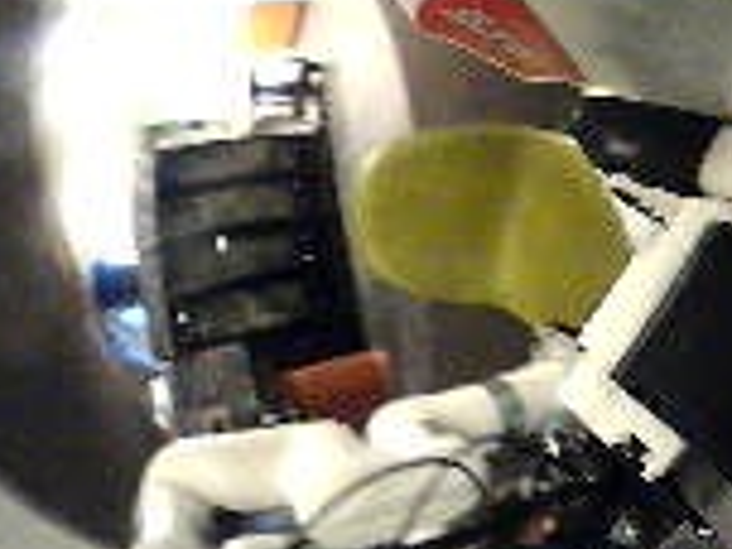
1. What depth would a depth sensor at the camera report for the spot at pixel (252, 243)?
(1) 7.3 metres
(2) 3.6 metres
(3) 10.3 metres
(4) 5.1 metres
2
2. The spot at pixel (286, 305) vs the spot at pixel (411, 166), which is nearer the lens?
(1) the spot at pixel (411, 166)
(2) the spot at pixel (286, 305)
1
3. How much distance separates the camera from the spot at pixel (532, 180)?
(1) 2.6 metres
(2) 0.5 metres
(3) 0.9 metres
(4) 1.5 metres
3
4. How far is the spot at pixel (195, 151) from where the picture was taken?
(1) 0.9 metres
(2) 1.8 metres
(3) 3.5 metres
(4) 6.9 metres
3
